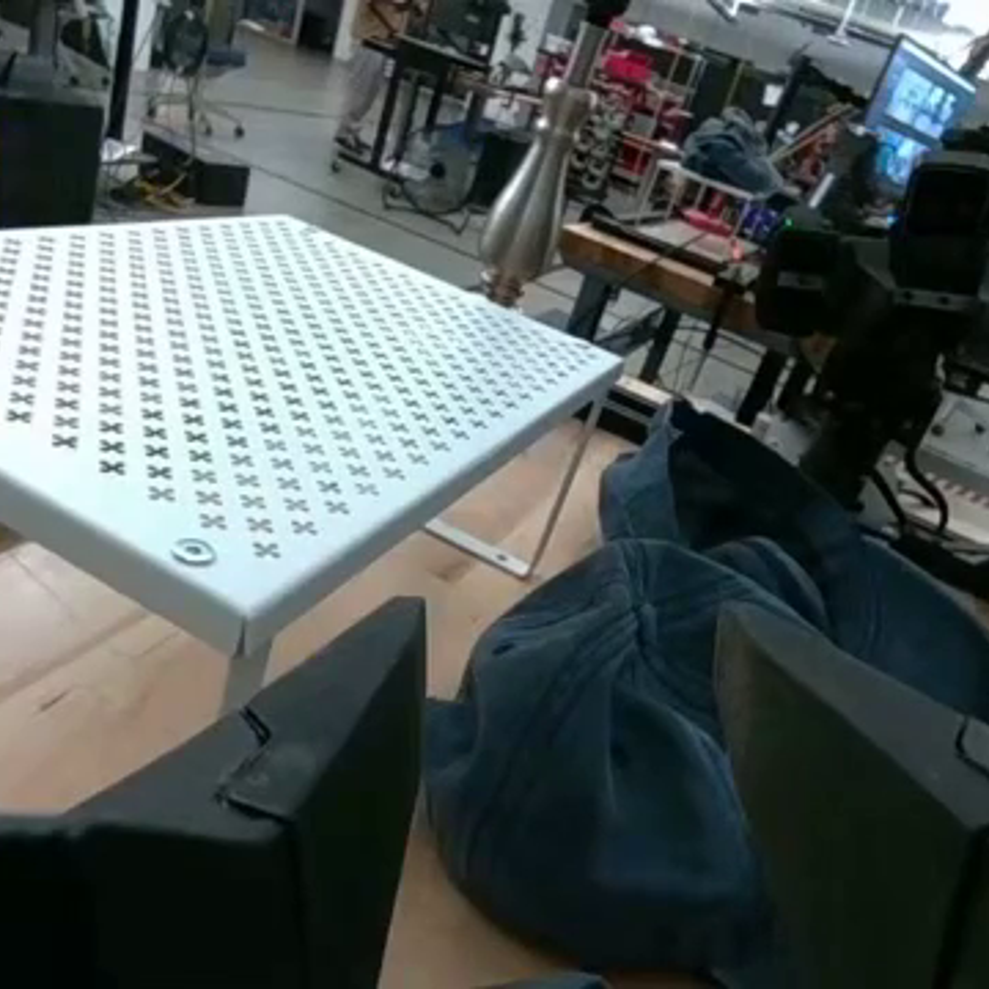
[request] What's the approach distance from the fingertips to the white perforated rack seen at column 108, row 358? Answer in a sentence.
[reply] The axial distance from the jaws to the white perforated rack seen at column 108, row 358 is 18.2 centimeters.
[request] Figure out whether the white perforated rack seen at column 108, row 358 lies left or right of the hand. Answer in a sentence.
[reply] Horizontally, the white perforated rack seen at column 108, row 358 is offset from the gripper to the left.
